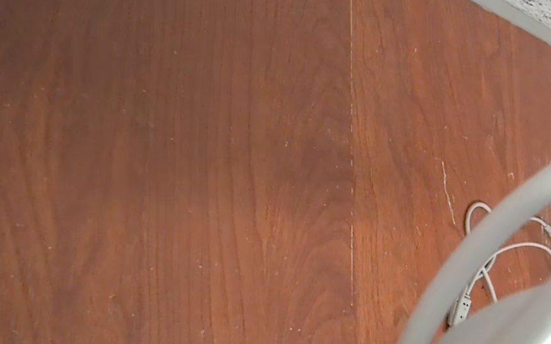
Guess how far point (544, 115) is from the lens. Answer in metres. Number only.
0.435
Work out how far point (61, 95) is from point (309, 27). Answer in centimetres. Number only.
15.6
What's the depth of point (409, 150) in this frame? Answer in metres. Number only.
0.341
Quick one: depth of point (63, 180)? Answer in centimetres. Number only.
24.5
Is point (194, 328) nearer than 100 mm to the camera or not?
No
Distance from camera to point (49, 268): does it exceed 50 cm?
No
